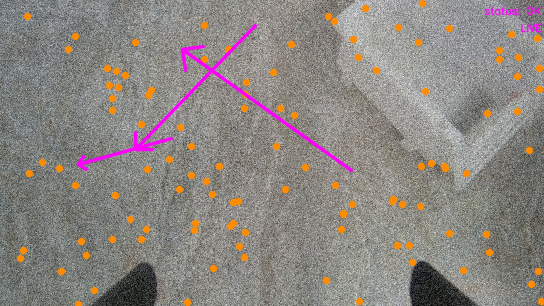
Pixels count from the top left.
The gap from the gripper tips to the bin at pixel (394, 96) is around 17.8 cm.
